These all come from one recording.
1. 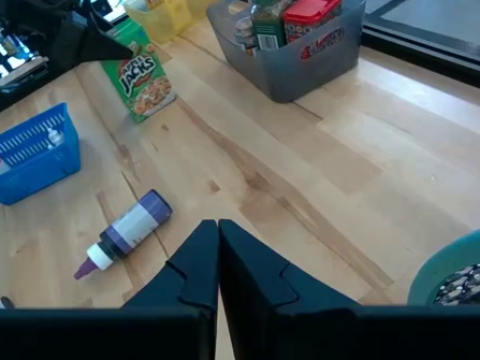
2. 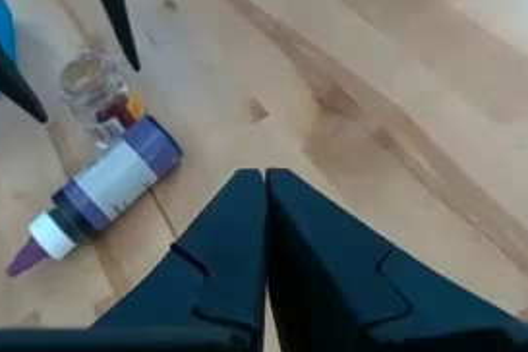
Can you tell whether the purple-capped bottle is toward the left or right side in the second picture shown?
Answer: left
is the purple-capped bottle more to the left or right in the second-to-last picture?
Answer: left
